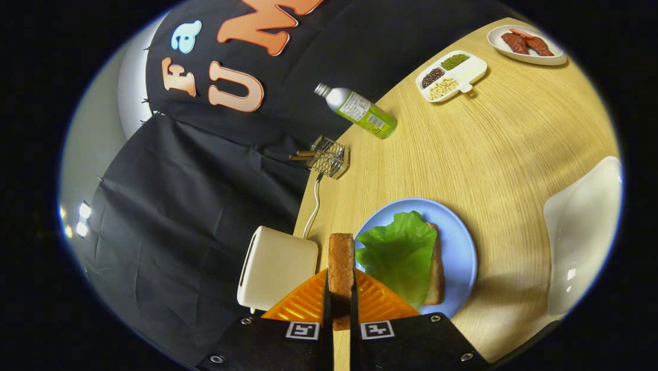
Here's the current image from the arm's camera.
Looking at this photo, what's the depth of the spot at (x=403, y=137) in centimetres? 35.5 centimeters.
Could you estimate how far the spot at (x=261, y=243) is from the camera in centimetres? 36.5 centimeters.
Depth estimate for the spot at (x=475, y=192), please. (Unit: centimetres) 17.1 centimeters.
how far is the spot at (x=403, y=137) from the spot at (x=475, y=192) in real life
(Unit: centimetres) 21.9 centimeters.
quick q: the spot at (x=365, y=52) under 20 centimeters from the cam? No.
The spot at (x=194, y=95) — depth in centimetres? 75.6 centimeters.
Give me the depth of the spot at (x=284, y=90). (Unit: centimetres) 69.2 centimeters.
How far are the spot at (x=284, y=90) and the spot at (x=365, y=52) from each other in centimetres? 37.4 centimeters.
